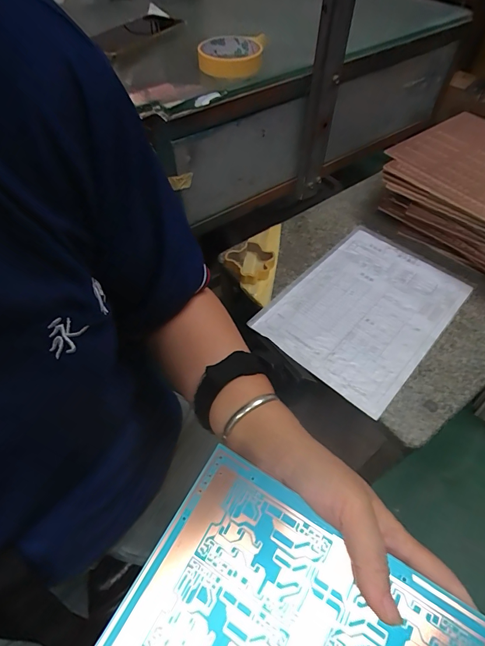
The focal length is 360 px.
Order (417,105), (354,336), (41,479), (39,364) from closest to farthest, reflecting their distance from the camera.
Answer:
(39,364), (41,479), (354,336), (417,105)

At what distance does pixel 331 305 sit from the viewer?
21.82 inches

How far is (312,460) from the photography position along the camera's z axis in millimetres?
237

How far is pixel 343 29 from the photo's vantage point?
0.468 metres

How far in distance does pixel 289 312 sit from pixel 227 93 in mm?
301

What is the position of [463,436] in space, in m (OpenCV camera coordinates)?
(0.580, 0.297, 0.941)

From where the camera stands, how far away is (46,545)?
1.055 ft

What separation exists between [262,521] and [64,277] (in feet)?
0.617

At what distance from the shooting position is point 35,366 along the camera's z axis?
200mm

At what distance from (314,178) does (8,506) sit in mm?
608

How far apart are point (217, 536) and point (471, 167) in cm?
65.0

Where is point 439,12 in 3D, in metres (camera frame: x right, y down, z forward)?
(0.366, -0.577, 0.666)

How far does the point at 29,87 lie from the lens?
15.5 cm

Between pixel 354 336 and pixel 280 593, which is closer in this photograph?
pixel 280 593

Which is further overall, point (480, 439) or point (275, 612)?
point (480, 439)

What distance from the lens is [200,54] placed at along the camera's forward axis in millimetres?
466

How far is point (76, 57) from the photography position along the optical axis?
0.520 ft

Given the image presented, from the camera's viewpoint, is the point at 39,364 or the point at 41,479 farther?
the point at 41,479

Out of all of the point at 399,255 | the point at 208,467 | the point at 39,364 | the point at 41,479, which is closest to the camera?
the point at 39,364

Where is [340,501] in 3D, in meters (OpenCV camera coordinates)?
(0.058, 0.105, 0.212)

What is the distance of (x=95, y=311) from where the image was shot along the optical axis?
8.71 inches

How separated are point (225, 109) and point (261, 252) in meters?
0.223

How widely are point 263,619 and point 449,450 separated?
2.927 feet
